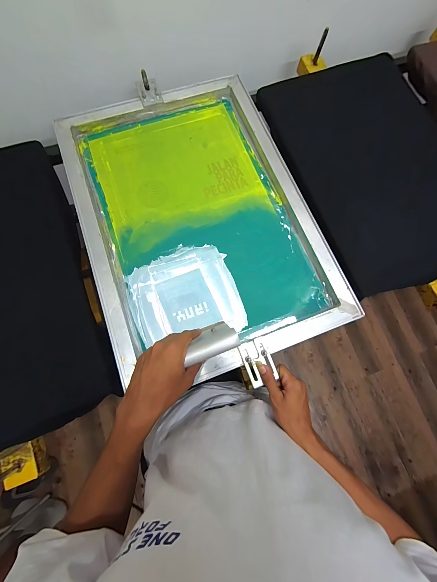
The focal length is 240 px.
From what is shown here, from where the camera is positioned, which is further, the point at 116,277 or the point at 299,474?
the point at 116,277

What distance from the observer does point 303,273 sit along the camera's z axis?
1.669 ft

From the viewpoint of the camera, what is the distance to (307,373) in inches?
51.78

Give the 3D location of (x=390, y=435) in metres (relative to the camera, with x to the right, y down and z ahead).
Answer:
(0.926, 0.777, 1.287)

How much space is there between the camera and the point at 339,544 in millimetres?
173

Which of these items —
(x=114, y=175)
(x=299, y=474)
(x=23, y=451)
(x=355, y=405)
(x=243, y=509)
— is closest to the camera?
(x=243, y=509)

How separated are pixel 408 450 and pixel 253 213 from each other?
157.5cm

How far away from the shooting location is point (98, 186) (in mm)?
554

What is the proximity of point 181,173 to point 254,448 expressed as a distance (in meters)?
0.56

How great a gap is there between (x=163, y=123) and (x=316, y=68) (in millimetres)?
496

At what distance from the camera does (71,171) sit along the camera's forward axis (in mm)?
530

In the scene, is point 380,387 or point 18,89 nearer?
point 18,89

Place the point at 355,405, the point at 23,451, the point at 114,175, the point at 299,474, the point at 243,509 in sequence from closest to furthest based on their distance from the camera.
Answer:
the point at 243,509 < the point at 299,474 < the point at 23,451 < the point at 114,175 < the point at 355,405

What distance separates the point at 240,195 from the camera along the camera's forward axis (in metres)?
0.55

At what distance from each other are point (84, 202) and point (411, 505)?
194.9 cm

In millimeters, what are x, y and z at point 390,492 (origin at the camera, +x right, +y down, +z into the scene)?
(885, 1036, 1229)

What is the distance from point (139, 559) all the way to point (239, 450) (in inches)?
5.51

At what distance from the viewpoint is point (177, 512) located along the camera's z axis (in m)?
0.20

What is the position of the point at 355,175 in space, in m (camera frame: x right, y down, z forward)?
(0.343, -0.290, 0.601)

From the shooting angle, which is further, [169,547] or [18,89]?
[18,89]

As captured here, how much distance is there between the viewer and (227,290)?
1.626 ft

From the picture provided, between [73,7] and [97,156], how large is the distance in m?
0.30

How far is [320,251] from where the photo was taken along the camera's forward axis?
0.50 metres
